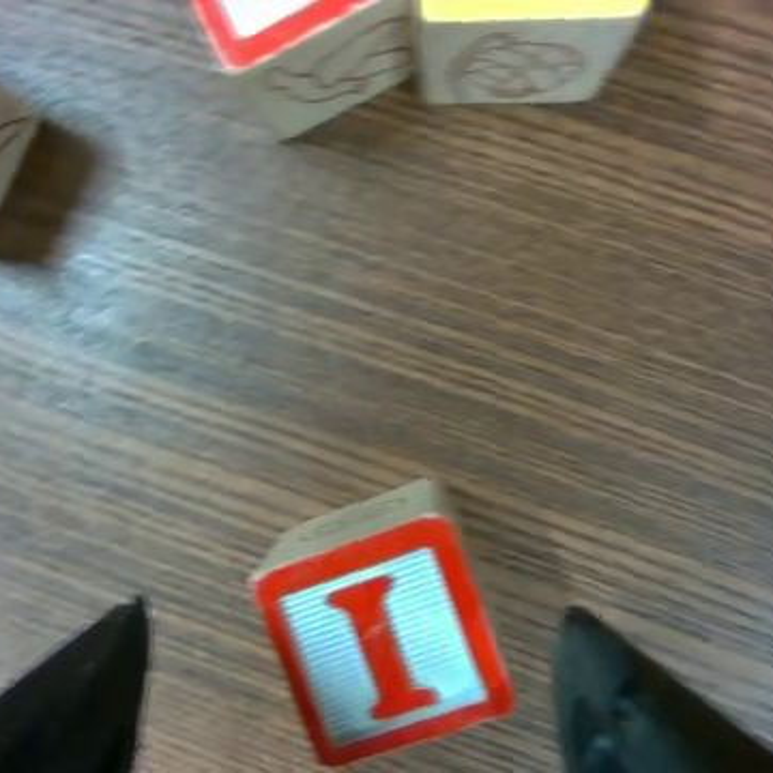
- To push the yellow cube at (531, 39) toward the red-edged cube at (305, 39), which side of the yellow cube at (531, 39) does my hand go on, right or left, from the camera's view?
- right
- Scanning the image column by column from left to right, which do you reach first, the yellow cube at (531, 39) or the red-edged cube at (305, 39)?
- the red-edged cube
